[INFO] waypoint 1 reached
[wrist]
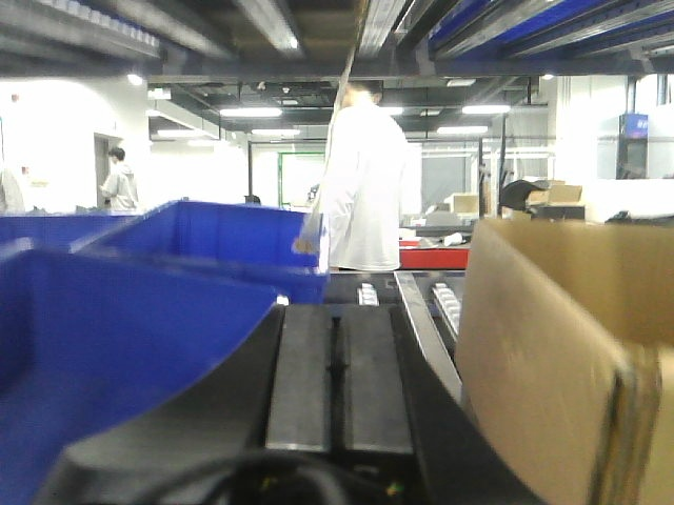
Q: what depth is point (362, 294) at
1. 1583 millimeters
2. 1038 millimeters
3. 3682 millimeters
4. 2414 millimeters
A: 2.
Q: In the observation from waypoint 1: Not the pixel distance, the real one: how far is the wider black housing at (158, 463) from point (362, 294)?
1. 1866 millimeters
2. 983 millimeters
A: 2.
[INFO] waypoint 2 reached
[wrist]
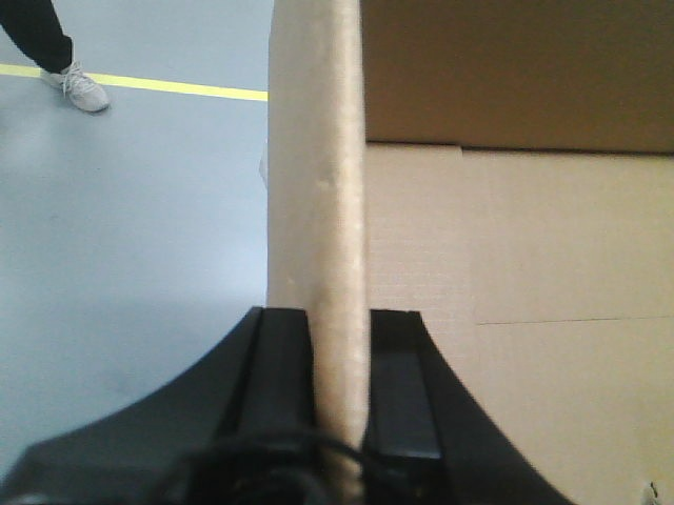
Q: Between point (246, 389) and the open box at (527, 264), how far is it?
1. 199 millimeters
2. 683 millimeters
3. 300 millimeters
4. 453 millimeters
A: 3.
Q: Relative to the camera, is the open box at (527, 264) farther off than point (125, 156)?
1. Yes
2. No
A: 2.
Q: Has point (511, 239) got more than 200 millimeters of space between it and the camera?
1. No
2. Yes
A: 2.
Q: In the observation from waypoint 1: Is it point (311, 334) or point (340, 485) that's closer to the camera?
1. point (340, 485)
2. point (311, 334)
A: 1.
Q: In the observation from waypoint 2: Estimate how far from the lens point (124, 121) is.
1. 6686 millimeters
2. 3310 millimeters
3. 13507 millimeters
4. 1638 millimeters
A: 4.
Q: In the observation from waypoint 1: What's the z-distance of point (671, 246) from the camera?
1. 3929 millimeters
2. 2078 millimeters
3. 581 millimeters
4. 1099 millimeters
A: 3.
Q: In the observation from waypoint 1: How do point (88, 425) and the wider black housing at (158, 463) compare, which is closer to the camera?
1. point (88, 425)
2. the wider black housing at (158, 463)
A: 2.
